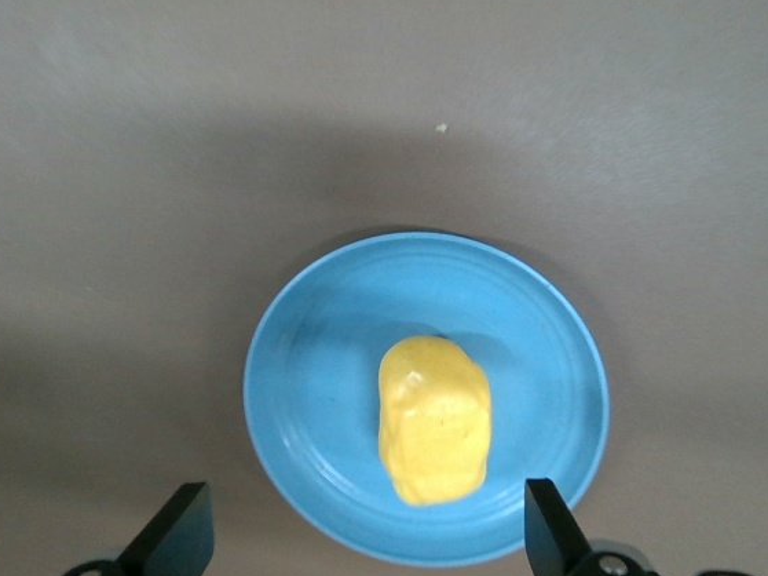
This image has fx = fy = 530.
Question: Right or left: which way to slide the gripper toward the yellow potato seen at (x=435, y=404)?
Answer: Right.

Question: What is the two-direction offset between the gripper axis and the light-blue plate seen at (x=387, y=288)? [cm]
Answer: Right: 0.3 cm / up: 4.8 cm.

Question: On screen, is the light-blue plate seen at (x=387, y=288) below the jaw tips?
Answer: No.

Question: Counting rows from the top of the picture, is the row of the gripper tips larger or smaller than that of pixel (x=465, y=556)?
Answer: Smaller.

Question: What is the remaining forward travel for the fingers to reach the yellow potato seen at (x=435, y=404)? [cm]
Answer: 10.1 cm.

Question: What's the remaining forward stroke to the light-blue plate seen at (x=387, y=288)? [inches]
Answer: 5.7 in.

